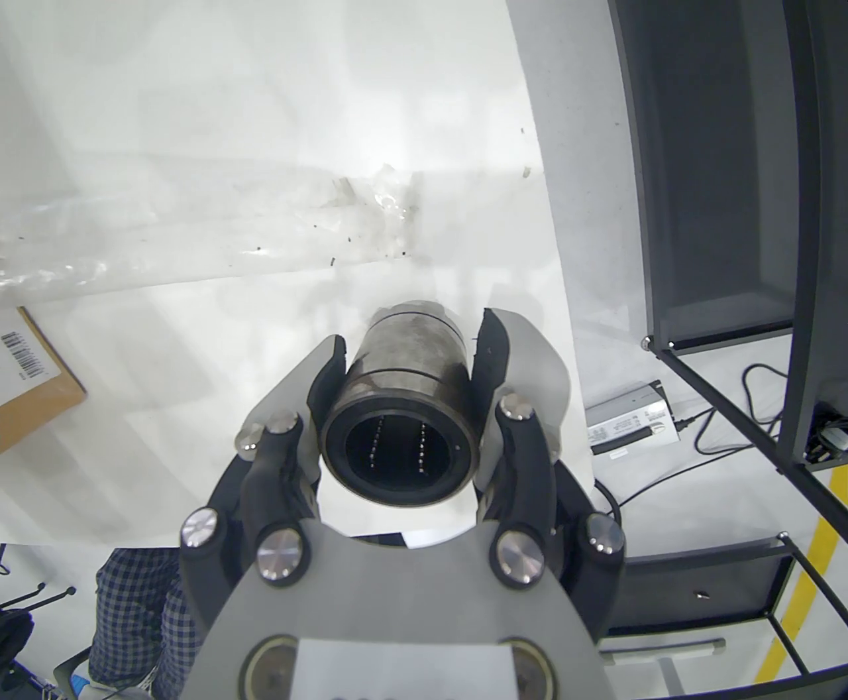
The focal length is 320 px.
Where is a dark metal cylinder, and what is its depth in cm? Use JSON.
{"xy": [399, 438], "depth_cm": 10.5}
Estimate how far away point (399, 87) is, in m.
0.12
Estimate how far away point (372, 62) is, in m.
0.12
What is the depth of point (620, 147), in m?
0.60
